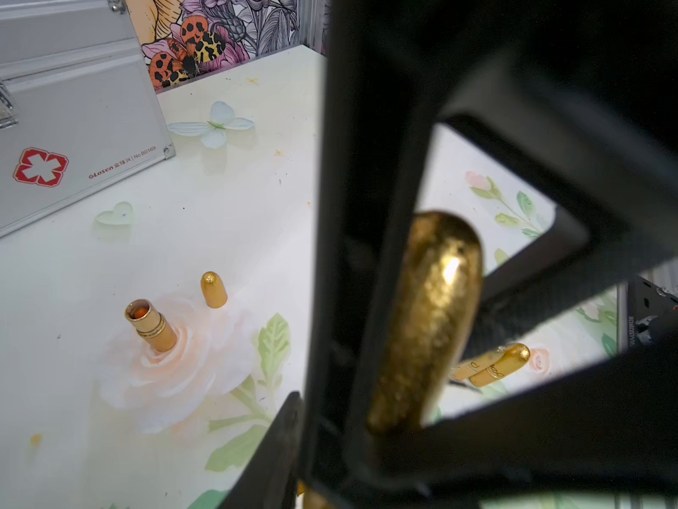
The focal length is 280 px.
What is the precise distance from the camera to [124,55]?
0.285 m

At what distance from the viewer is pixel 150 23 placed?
437 millimetres

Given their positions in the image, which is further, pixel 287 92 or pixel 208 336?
pixel 287 92

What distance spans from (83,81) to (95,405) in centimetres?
26.7

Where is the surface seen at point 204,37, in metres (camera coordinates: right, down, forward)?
(-0.241, -0.367, 0.513)

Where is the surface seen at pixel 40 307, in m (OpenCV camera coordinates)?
(-0.260, 0.043, 0.262)

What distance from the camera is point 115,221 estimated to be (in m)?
0.320

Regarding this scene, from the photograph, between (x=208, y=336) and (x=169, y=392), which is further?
(x=208, y=336)

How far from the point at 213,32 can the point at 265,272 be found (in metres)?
0.473

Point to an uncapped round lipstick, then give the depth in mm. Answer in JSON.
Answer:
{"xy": [151, 325], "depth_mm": 222}

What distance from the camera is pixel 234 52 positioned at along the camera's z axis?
22.60 inches

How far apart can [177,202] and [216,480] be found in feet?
0.886

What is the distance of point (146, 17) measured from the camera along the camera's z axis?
0.428 m

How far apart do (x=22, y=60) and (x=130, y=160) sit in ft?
0.390

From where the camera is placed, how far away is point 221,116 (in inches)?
17.84

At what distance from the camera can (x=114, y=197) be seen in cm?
33.7

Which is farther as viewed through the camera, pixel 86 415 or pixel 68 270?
pixel 68 270

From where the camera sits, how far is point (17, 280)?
0.891ft
